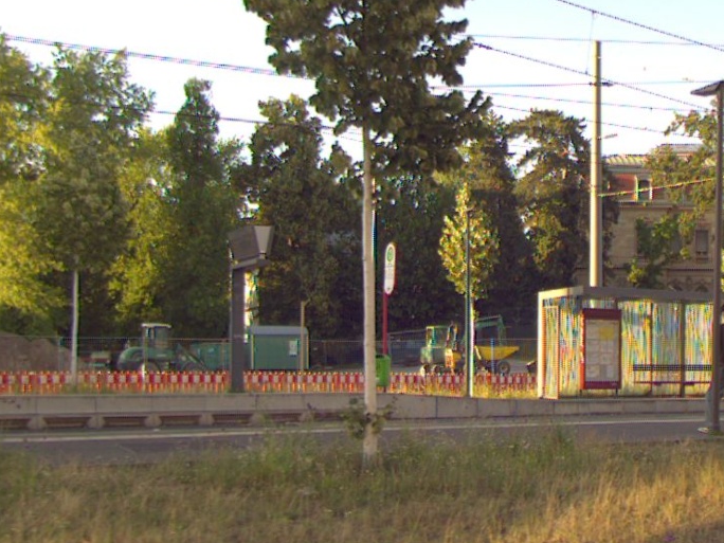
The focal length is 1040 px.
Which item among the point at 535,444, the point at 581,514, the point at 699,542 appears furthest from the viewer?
the point at 535,444

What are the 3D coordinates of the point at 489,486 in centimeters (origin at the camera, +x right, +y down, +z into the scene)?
(112, 180, 892)

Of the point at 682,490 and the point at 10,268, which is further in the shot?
the point at 10,268

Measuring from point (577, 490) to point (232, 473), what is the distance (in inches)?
117

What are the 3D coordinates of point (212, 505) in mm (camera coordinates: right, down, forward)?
(-1119, 1694, 7890)

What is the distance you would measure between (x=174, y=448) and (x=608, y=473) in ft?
13.7

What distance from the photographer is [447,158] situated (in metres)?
9.65

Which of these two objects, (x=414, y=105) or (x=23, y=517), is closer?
(x=23, y=517)

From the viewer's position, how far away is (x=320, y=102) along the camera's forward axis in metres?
9.86

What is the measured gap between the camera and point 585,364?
88.8 ft

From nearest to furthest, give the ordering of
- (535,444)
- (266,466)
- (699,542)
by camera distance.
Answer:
(699,542), (266,466), (535,444)

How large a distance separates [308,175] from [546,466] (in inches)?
2332

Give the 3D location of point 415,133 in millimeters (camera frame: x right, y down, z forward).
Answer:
(521, -1246, 10006)

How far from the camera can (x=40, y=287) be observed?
197ft

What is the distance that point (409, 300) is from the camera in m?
67.8

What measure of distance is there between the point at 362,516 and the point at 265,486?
3.69 ft

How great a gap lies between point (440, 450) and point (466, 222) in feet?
56.3

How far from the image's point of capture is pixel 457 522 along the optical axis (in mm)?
7609

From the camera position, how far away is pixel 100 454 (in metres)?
10.2

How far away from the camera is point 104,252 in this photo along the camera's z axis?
77.2 ft

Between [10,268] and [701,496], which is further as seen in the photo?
[10,268]

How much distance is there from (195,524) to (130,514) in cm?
57

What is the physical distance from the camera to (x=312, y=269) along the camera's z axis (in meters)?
66.9
